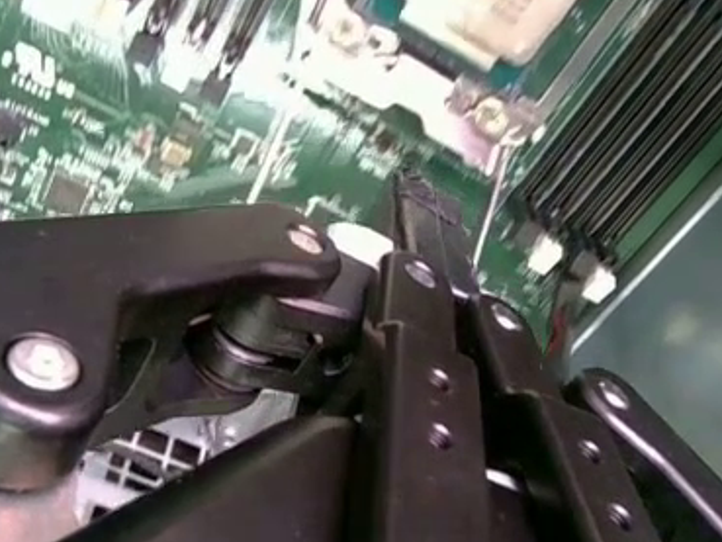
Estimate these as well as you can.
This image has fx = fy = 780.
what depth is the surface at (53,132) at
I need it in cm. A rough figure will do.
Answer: 22 centimetres
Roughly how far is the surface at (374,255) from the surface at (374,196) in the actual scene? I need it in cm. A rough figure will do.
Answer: 10 centimetres
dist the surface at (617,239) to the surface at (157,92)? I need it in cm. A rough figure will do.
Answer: 14 centimetres
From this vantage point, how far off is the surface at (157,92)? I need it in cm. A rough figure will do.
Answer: 22 centimetres
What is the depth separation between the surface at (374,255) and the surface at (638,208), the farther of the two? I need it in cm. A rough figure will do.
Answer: 10 centimetres
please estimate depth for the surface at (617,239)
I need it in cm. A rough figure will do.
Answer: 24 centimetres
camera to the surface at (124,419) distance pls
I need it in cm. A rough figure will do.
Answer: 10 centimetres
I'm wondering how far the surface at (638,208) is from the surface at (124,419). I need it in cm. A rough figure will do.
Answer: 18 centimetres
